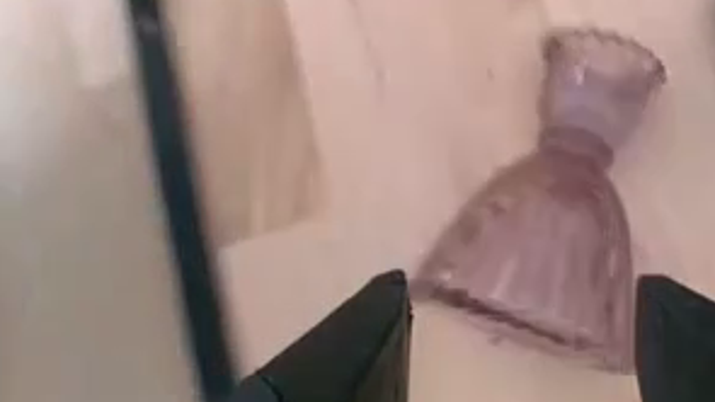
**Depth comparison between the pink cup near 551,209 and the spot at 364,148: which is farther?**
spot at 364,148

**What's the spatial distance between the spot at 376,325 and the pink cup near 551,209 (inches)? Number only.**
5.2

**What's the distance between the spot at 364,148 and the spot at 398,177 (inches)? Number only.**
0.7

